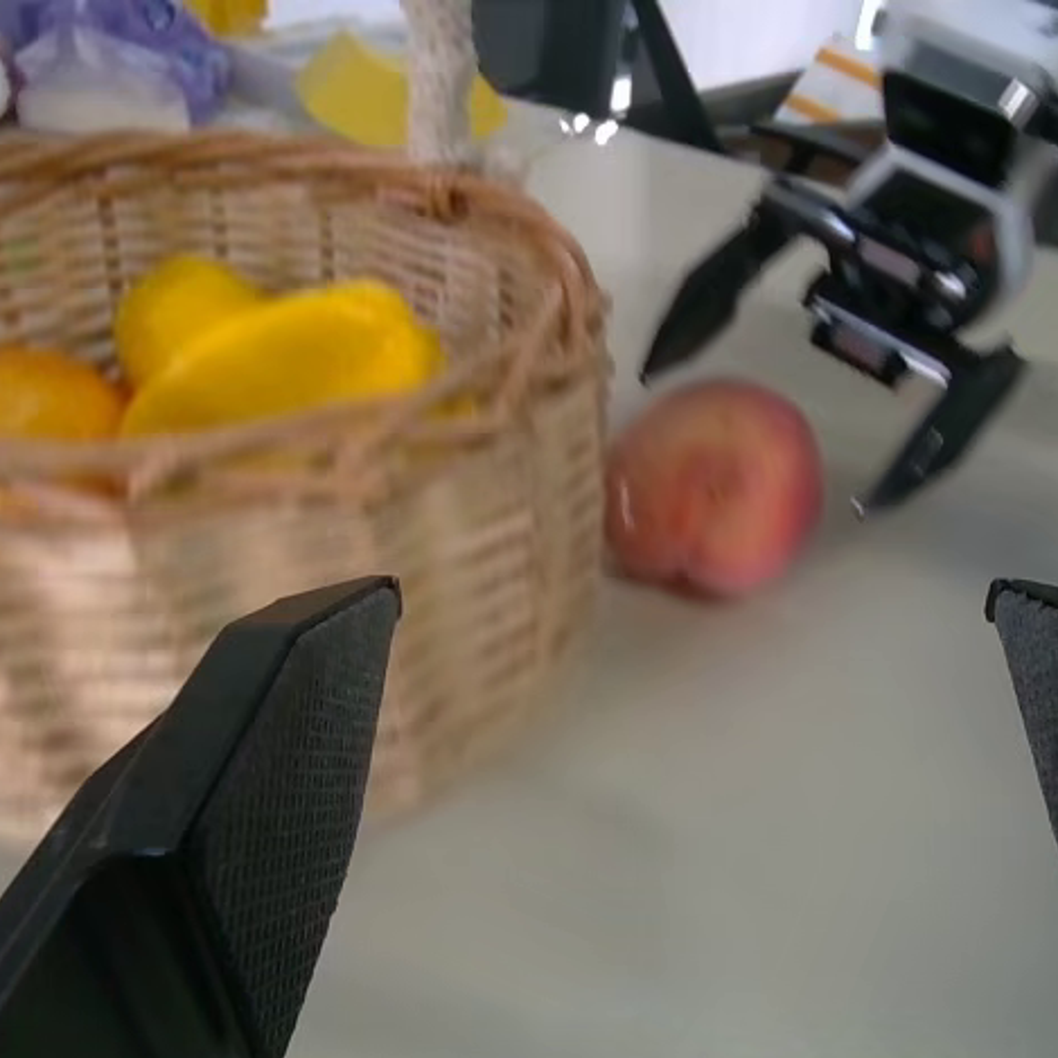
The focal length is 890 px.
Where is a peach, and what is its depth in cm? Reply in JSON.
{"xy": [713, 474], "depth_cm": 26.3}
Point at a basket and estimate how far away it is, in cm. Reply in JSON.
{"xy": [57, 614], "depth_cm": 14.7}
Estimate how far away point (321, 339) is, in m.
0.22
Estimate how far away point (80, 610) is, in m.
0.15
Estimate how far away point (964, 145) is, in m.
0.27
